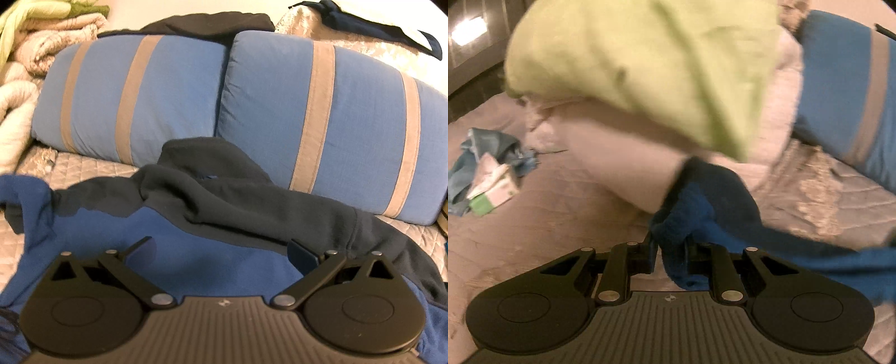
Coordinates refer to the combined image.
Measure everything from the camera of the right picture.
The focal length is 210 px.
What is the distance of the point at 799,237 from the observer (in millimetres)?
215

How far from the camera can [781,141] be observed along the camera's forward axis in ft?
0.899

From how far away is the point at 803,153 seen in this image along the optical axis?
12.36 inches

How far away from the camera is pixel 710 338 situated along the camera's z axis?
0.138ft

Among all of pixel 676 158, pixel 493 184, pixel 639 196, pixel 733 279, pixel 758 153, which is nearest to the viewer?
pixel 733 279

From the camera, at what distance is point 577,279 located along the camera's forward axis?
0.217 ft

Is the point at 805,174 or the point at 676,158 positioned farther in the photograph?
the point at 805,174

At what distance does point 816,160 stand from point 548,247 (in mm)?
445

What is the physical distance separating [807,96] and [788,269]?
1.162 feet

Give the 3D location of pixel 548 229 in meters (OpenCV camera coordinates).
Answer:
(-0.180, 0.064, 0.266)

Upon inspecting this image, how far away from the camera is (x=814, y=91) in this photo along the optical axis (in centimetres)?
27.6

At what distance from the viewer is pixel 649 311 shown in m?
0.053

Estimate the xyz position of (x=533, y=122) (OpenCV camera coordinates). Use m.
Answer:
(-0.300, -0.141, 0.367)

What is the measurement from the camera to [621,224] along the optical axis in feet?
0.889

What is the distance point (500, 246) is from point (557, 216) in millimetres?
126

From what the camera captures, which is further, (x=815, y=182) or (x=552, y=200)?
(x=552, y=200)

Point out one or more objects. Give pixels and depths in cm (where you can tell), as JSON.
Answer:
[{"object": "lime-green blanket", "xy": [643, 64]}, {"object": "small green-white box", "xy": [493, 192], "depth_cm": 31.0}]

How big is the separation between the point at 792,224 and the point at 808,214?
0.103 feet
